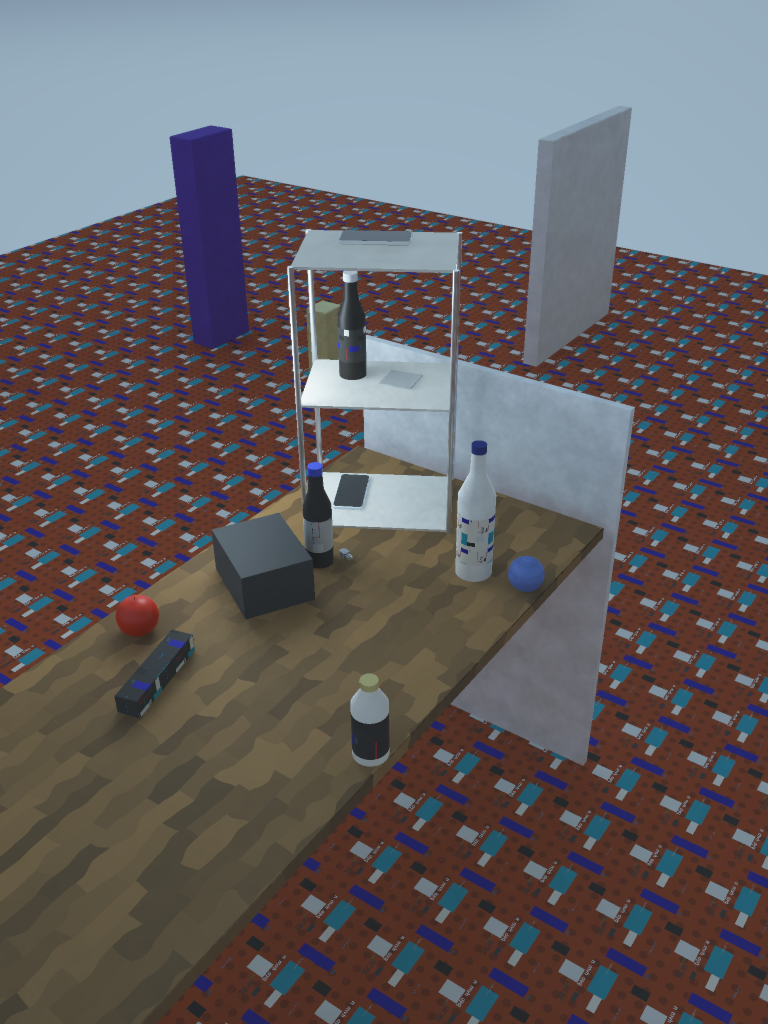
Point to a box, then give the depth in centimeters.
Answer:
(154, 674), 181.4 centimeters

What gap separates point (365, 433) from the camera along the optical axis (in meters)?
2.620

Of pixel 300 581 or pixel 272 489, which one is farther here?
pixel 272 489

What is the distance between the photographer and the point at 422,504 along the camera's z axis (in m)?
2.344

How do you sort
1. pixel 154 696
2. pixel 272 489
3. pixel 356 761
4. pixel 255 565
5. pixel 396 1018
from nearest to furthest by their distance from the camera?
pixel 356 761 < pixel 154 696 < pixel 255 565 < pixel 396 1018 < pixel 272 489

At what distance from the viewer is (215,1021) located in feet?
6.961

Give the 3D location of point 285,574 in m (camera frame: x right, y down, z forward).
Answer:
(-0.191, 0.121, 1.991)

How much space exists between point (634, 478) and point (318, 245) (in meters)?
2.214

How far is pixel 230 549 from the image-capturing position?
2.033 metres

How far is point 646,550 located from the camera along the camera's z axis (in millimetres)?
3539

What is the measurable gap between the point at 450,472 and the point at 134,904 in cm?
107.7

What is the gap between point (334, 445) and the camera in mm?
4190

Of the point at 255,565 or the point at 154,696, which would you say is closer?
the point at 154,696

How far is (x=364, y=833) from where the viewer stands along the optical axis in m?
2.526

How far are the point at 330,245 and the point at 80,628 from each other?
1682mm

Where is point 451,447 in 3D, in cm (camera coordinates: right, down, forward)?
(14.1, -13.4, 213.5)

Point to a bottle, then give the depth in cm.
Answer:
[370, 723], 162.6 cm

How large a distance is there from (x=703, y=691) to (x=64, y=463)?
257.1 cm

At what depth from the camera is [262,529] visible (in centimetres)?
209.2
